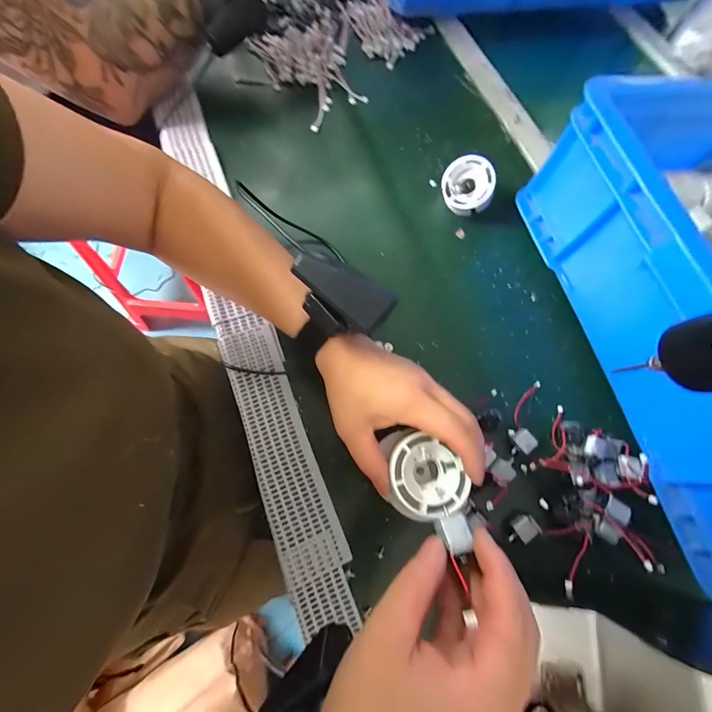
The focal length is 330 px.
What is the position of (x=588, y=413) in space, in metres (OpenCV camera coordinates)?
(0.225, 0.055, 0.317)

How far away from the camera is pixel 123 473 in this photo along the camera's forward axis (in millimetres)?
182

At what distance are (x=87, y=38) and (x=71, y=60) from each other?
2.7 cm

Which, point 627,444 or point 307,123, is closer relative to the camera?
point 627,444

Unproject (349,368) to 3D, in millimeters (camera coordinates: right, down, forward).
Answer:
(-5, 8, 221)

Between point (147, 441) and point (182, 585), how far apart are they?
0.179 meters

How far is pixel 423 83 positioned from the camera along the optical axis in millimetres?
441

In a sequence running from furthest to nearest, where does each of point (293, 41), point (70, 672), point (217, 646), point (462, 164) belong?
point (217, 646), point (293, 41), point (462, 164), point (70, 672)

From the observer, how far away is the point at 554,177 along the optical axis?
12.56 inches

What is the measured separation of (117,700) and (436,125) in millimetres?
1176

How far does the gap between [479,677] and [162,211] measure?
0.326 m

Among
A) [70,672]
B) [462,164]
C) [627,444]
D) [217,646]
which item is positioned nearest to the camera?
[70,672]

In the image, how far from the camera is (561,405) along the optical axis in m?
0.322

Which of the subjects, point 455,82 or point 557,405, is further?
point 455,82

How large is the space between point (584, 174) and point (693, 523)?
0.983 feet

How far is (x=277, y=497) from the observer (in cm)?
28.7

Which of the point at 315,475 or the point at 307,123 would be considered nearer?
the point at 315,475

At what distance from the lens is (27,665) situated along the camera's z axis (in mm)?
134

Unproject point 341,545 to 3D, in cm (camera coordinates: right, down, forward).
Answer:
(-1.3, 15.9, 28.0)

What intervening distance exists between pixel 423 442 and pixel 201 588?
26.1 centimetres

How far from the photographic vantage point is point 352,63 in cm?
45.6

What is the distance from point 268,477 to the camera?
0.954ft

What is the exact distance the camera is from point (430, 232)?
384 mm
